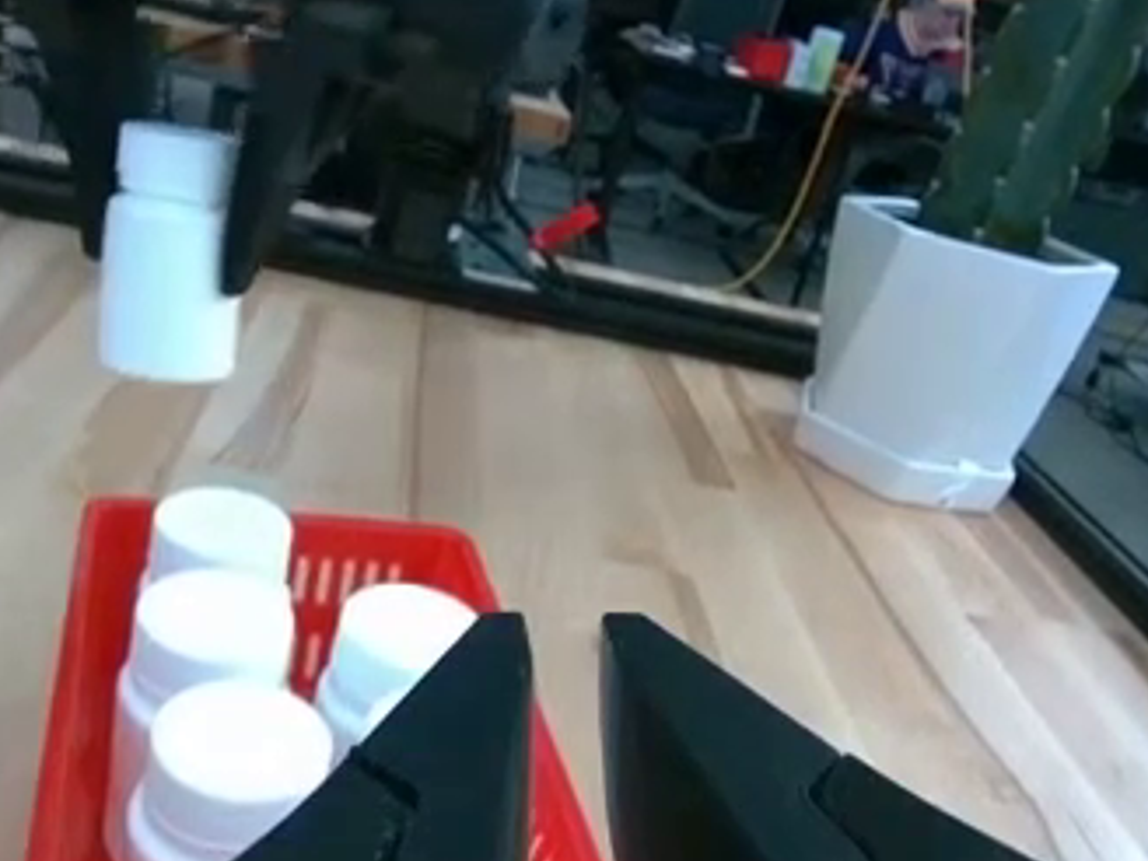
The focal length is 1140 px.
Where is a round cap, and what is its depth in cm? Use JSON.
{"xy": [211, 638], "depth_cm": 25.5}
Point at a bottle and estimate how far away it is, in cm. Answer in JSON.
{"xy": [243, 736], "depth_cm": 22.8}
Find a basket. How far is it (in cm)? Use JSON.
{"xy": [351, 551], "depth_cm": 35.0}
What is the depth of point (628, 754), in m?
0.09
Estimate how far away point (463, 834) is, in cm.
6.5
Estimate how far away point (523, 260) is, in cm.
77.8
